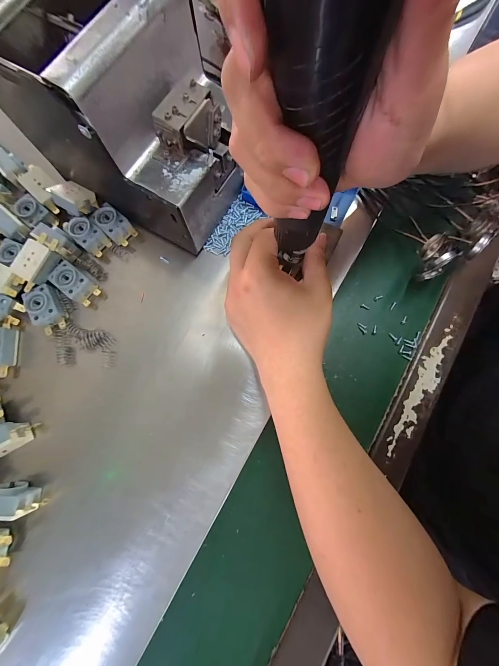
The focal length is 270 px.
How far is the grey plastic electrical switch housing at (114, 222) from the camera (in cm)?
29.1
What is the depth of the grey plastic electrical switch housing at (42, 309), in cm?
27.2
